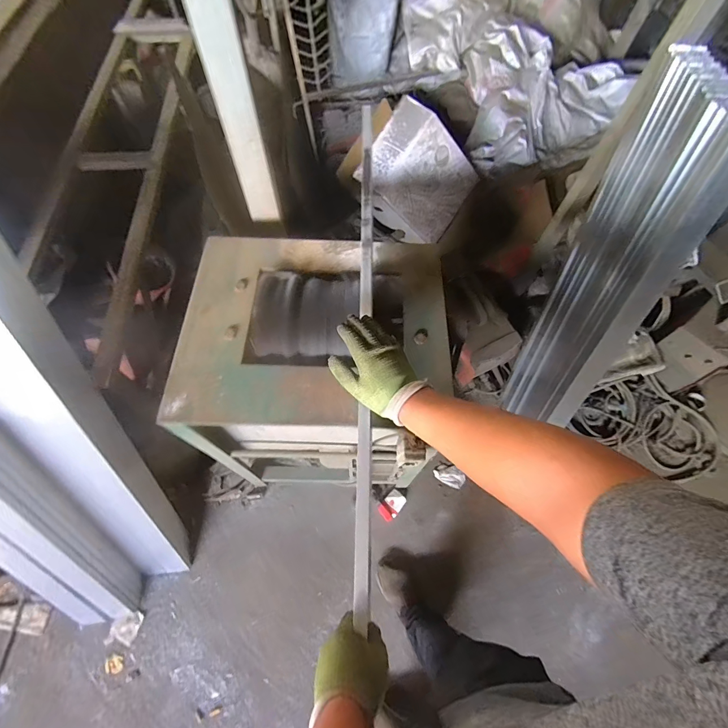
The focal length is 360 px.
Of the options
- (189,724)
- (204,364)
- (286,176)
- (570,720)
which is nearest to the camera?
(570,720)

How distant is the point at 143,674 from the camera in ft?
3.45

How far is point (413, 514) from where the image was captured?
1.30 metres

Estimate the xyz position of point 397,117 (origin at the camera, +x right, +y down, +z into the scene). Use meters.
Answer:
(0.128, -0.933, 1.356)

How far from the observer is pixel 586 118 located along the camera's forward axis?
1.60 metres

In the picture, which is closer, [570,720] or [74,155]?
[570,720]

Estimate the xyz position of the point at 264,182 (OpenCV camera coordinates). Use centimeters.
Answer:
(-24.6, -44.8, 88.1)

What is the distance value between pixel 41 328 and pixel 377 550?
3.675ft

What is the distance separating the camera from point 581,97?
1.63m

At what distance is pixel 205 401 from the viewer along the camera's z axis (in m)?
0.70

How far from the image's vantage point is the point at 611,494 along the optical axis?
0.929 ft

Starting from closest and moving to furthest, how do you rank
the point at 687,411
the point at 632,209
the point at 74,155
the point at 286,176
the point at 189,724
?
the point at 632,209, the point at 189,724, the point at 74,155, the point at 687,411, the point at 286,176

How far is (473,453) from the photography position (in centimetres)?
40.9

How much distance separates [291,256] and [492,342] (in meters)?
0.78

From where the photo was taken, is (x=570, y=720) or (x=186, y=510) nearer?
(x=570, y=720)

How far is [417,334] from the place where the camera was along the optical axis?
2.601ft

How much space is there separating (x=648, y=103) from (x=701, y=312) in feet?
3.00

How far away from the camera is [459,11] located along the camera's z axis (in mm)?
1506

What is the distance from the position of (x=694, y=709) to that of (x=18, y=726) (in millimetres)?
1585

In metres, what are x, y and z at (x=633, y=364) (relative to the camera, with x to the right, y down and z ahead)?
(0.963, 0.001, 1.276)

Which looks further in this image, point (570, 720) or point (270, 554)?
point (270, 554)

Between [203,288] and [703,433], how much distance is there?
5.873 ft
